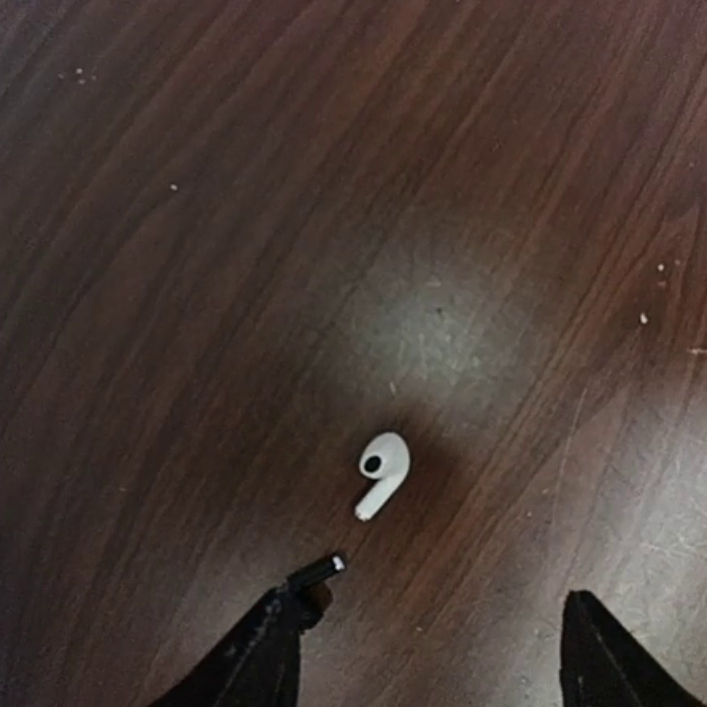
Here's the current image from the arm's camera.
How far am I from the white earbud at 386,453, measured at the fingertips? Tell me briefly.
Estimated at 82 mm.

